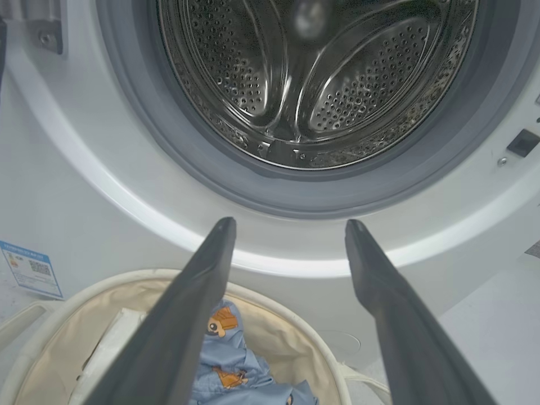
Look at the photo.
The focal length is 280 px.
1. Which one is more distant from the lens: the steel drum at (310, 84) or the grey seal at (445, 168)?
steel drum
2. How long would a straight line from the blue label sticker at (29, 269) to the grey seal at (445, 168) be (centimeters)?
49.0
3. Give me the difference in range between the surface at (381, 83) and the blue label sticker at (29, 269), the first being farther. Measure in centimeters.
10.1
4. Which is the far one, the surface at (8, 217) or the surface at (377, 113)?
surface at (377, 113)
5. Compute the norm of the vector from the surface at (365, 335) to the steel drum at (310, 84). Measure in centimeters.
42.3
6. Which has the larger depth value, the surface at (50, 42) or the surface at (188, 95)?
surface at (188, 95)
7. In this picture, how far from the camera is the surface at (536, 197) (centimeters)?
22.4
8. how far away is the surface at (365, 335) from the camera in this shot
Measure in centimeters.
39.9
